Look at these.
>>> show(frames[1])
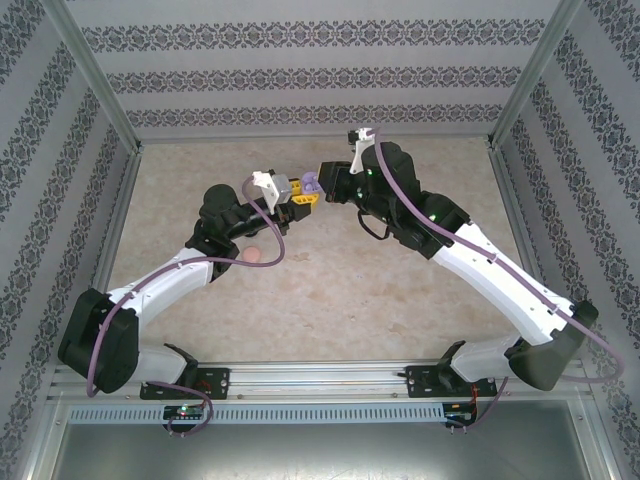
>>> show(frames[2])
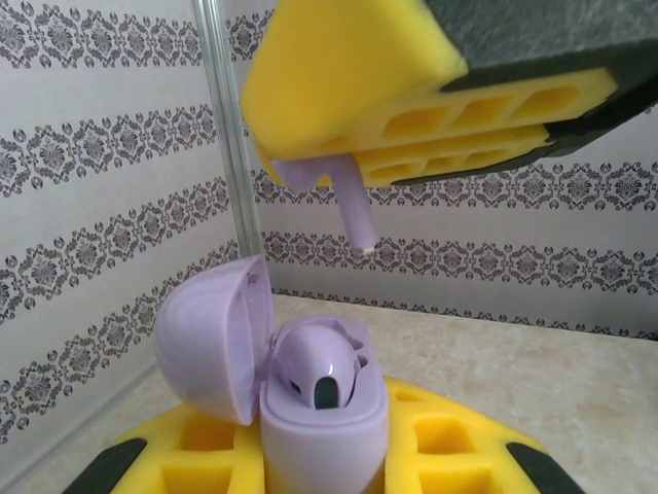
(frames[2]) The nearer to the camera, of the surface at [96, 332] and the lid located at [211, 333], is the lid located at [211, 333].
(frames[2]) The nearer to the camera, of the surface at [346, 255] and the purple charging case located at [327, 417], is the purple charging case located at [327, 417].
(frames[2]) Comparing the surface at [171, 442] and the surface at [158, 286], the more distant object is the surface at [158, 286].
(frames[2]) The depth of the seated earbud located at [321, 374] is 2 inches.
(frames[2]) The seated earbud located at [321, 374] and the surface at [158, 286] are 26 inches apart.
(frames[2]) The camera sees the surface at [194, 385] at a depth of 2 inches.
